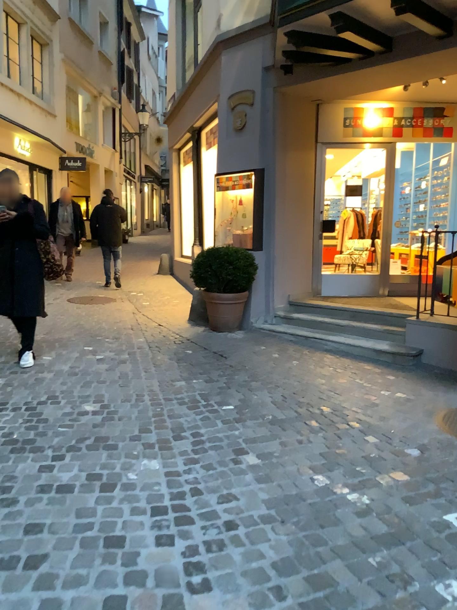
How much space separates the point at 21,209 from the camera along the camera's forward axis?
4453mm

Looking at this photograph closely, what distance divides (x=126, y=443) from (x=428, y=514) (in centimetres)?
164

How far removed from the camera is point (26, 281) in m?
4.46

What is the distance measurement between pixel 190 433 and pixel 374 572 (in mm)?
1438

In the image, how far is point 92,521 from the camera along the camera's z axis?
2154 mm

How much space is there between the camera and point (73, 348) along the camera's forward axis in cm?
495

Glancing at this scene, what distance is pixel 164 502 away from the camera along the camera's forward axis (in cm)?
232

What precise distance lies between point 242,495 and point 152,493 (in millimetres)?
431

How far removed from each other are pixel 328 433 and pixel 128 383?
1642 mm

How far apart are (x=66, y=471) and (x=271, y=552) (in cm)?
116

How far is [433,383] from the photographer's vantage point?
4309 mm

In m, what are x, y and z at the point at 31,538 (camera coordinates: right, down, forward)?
(-0.79, 0.97, 2.03)

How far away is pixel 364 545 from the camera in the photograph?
2068 mm

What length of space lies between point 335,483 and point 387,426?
36.0 inches

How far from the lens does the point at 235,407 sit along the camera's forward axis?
3.57 metres

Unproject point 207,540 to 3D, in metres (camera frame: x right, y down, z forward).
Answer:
(-0.08, 0.99, 2.06)

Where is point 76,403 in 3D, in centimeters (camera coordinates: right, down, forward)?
(-106, 73, 354)

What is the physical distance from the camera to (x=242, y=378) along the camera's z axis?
13.9ft
